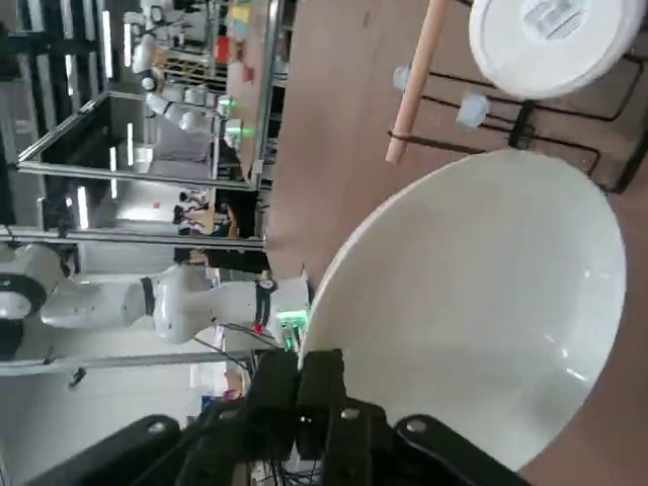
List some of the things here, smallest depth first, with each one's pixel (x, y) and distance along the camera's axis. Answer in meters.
1. white round lid: [529, 49], 0.227 m
2. wooden rolling pin: [430, 34], 0.271 m
3. black wire rack: [520, 133], 0.403 m

